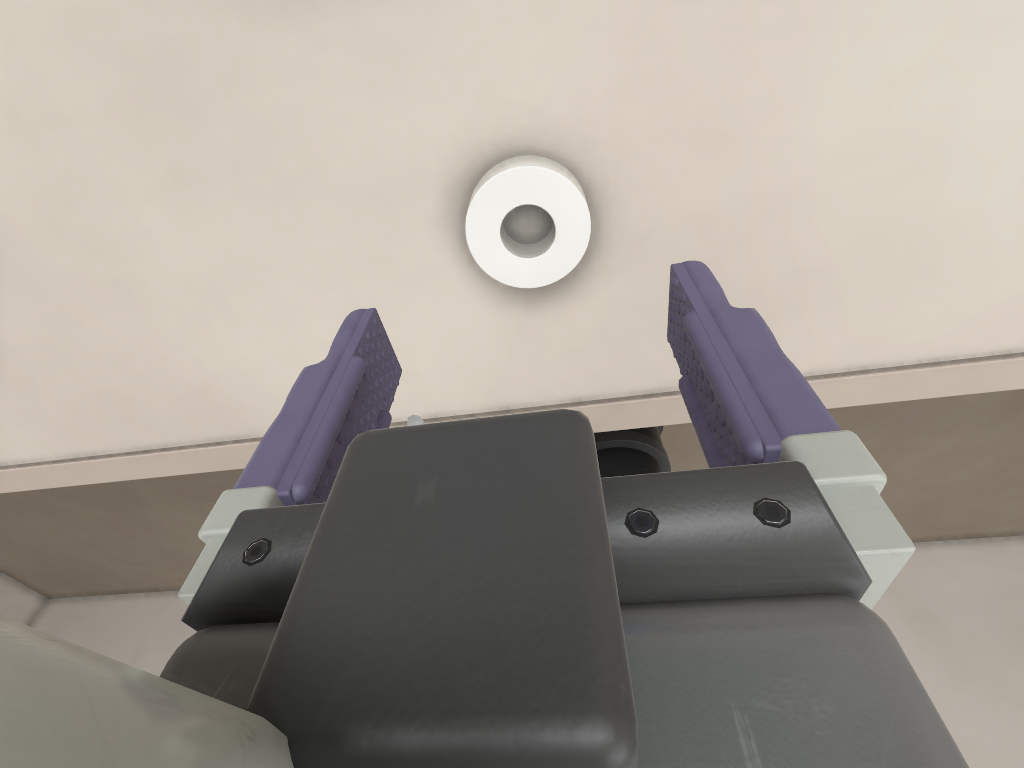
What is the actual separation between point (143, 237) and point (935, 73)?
402 millimetres

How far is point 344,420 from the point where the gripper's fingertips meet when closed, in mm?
67

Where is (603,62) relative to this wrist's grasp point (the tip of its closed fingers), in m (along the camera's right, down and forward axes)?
(0.036, -0.120, 0.047)

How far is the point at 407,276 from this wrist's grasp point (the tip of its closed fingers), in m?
0.14

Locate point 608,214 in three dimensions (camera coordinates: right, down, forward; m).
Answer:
(0.051, -0.090, 0.247)

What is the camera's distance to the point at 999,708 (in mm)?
1367

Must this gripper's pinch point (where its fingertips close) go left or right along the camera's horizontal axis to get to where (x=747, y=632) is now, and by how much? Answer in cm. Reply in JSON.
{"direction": "right", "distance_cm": 2.3}

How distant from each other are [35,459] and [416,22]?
468mm

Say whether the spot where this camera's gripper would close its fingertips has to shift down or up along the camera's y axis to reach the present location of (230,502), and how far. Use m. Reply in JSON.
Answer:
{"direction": "down", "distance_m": 0.045}

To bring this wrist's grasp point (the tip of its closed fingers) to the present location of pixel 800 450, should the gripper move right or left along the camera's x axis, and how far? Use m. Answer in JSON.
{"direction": "right", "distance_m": 0.047}

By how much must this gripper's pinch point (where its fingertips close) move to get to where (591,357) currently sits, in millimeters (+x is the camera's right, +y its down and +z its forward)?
(49, 3, 152)

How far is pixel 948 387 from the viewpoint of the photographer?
311mm

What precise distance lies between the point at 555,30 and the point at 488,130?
4.8cm

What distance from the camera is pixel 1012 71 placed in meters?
0.20

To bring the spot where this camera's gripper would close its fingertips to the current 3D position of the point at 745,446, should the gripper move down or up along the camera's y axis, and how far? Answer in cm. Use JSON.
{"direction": "down", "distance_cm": 3.3}

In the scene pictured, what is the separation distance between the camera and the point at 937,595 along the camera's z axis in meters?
1.61

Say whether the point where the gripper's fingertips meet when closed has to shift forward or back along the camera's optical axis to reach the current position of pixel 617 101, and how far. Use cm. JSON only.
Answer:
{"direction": "forward", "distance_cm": 5.6}

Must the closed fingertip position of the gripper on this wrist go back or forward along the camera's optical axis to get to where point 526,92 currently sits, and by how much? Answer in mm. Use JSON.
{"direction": "forward", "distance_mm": 55}

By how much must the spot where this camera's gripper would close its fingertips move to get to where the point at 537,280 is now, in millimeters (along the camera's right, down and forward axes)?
(10, -36, 96)

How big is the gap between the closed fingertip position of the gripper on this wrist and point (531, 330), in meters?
0.14
